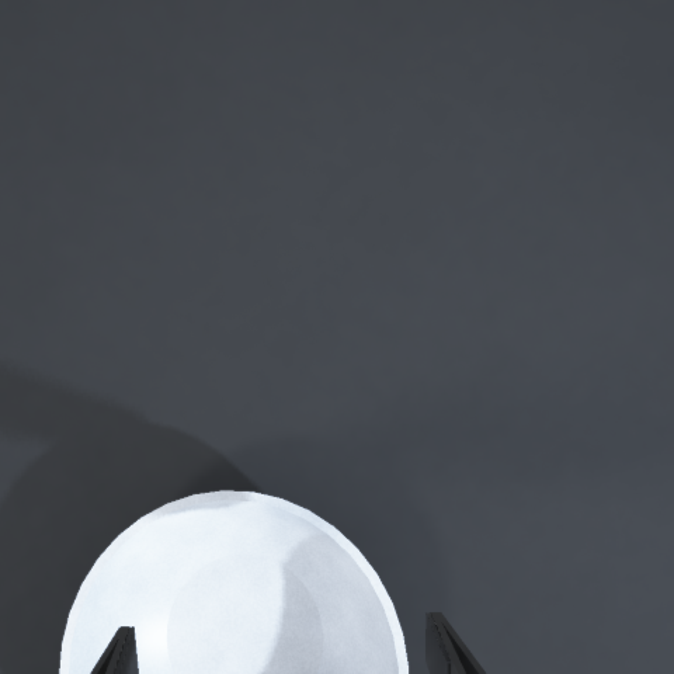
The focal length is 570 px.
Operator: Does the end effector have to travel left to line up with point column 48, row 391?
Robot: Yes
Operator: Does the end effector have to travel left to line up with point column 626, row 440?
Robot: No
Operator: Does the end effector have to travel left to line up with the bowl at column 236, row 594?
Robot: Yes
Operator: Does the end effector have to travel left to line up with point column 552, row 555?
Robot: No
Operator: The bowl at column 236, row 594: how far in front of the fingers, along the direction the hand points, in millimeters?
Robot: 66 millimeters
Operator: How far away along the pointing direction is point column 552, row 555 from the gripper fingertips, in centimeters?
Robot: 6.4 centimeters
